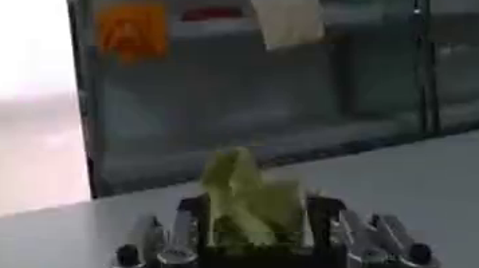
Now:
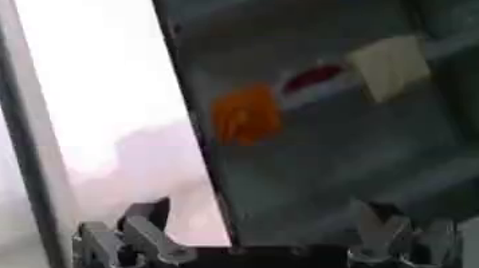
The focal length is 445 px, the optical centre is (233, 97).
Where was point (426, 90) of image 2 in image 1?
[319, 59]
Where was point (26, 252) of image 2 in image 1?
out of view
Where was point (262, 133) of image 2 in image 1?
[144, 53]
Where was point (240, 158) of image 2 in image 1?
[123, 81]
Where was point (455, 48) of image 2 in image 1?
[352, 21]
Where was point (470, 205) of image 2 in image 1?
hidden
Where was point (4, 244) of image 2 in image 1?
out of view
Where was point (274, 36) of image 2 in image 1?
out of view
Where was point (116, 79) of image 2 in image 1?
out of view
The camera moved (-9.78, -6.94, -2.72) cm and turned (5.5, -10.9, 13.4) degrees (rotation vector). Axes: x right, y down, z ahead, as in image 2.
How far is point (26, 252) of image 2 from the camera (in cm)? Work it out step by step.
Same point in image 1: out of view, so can't triangulate
Depth ≈ 174.1 cm
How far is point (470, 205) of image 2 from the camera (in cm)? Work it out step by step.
Same point in image 1: hidden, so can't triangulate
Depth ≈ 157.0 cm
